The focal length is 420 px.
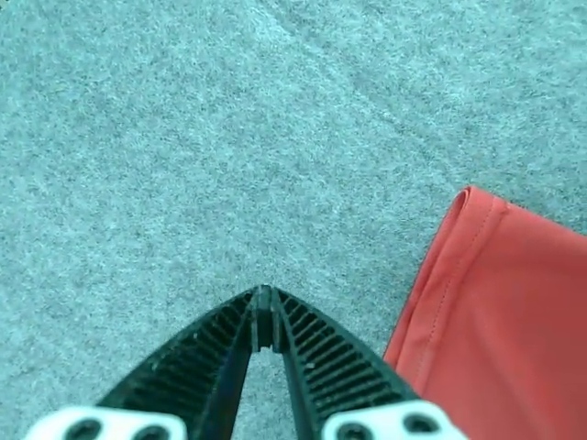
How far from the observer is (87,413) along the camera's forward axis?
0.07 meters

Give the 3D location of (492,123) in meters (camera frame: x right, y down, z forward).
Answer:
(0.101, -0.045, 0.203)

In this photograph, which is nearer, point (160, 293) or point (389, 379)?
point (389, 379)

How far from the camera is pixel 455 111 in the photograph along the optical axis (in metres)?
0.20

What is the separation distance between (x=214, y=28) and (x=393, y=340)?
7.20 inches

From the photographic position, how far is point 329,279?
209mm

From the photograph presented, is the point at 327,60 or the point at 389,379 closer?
the point at 389,379

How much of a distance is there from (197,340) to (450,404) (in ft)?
0.51

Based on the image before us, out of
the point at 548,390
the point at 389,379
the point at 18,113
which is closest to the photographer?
the point at 389,379

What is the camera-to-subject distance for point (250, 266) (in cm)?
21.4

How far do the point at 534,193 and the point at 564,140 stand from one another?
29mm

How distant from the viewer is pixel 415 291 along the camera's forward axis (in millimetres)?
203

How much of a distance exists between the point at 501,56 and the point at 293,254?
14.0 cm

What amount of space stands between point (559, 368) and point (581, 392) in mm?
15

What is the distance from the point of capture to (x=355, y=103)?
21.0cm

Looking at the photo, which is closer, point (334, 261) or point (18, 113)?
point (334, 261)

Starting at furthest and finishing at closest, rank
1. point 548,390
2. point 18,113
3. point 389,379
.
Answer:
point 18,113 → point 548,390 → point 389,379

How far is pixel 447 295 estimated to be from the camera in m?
0.20

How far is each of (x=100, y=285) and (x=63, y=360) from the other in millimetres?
46

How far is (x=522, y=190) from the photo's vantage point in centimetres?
20.0

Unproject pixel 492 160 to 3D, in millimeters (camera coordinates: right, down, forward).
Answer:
(100, -26, 202)

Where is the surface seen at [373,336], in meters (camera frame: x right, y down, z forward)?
(0.044, 0.060, 0.206)

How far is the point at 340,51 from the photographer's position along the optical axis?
0.21 metres
